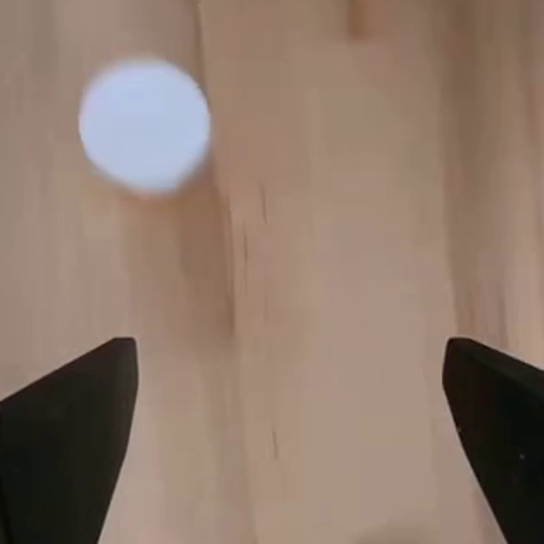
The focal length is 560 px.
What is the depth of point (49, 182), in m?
0.250
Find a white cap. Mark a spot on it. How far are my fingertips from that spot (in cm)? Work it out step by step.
Where the fingertips would meet: pixel (298, 355), depth ≈ 10.9 cm
White cap: pixel (142, 109), depth ≈ 18.7 cm
Forward = object depth - fingertip depth = 18.7 - 10.9 = 7.8 cm
Right of the fingertips ≈ -4.5 cm
Down from the fingertips ≈ -6.9 cm
Straight-line distance = sqrt(forward^2 + right^2 + down^2) = sqrt(7.8^2 + (-4.5)^2 + (-6.9)^2) = 11.3 cm
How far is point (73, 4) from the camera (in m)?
0.250
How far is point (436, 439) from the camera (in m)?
0.276
